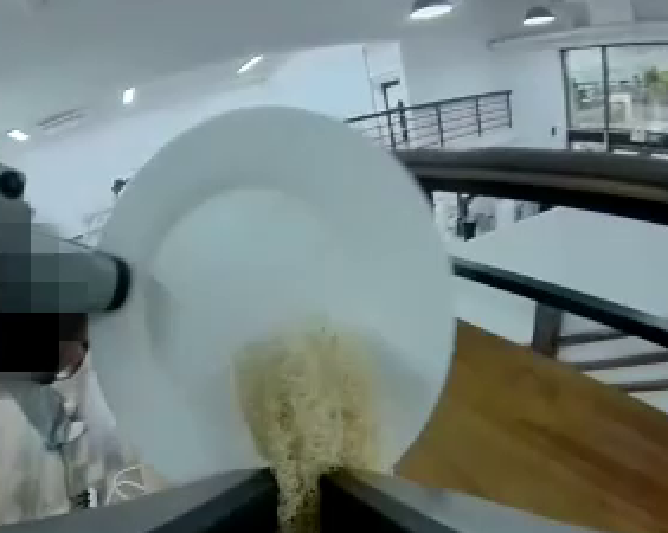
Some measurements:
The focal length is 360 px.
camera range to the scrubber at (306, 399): 0.102 m
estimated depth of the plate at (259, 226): 0.136 m
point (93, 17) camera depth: 3.124 m
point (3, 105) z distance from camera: 3.242 m
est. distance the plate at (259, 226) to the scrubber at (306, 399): 0.069 m
